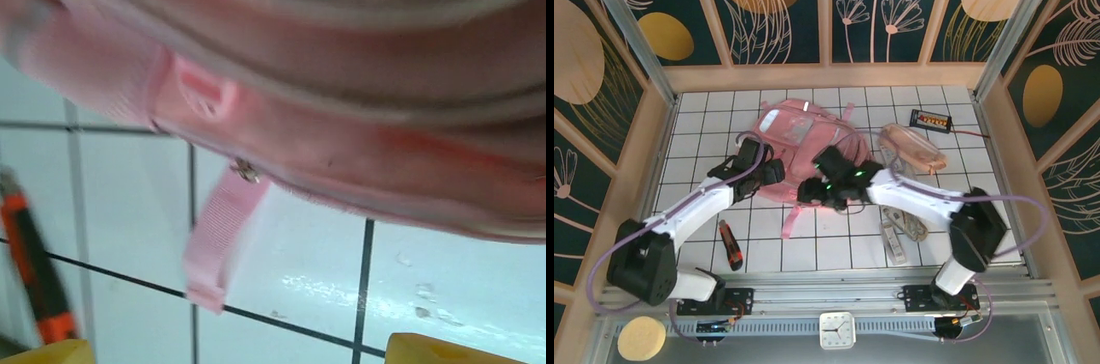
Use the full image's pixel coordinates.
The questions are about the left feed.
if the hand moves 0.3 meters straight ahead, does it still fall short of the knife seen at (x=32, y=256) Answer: nope
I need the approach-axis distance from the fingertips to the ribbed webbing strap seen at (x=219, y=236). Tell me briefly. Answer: Estimated 0.132 meters.
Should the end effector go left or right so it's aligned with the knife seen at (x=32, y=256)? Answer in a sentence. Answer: That's left.
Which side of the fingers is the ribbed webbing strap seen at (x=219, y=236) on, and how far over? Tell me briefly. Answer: Should be 0.007 meters to the left.
